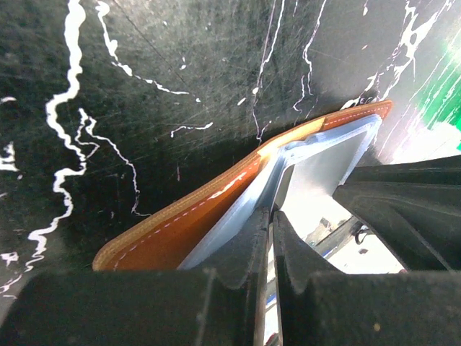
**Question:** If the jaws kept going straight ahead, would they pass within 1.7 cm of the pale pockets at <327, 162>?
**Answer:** nope

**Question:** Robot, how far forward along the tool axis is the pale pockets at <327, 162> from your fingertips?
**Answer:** 2.1 cm

